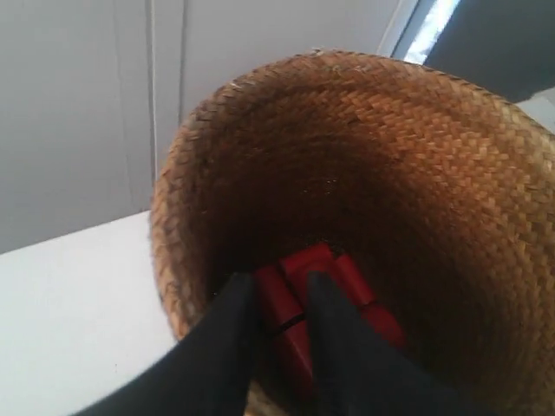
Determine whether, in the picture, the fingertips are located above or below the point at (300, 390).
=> above
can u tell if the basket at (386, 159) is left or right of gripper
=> right
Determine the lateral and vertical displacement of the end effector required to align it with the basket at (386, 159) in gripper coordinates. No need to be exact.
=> 9 cm right / 3 cm down
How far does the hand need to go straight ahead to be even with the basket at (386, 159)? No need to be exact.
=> approximately 24 cm
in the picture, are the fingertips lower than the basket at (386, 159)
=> yes
